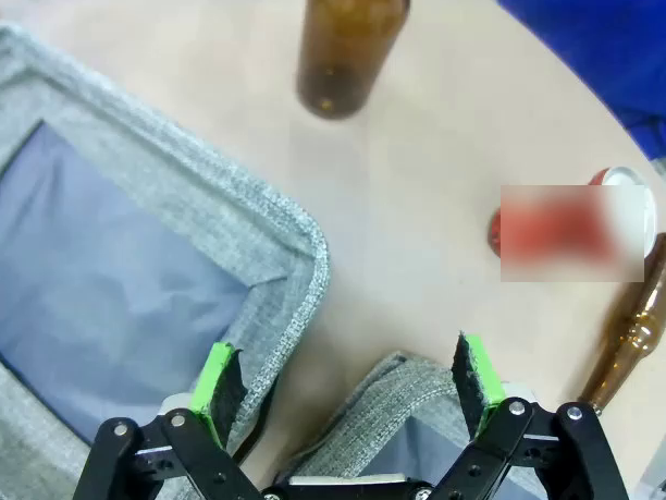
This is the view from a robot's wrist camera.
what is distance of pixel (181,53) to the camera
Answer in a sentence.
Pixel (181,53) has a depth from the camera of 26.8 centimetres.
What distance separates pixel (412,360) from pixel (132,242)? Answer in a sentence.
Going straight from pixel (412,360) to pixel (132,242) covers 20.6 centimetres.
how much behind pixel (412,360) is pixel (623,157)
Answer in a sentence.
Seen from the camera, pixel (623,157) lies further off than pixel (412,360) by about 5.9 centimetres.
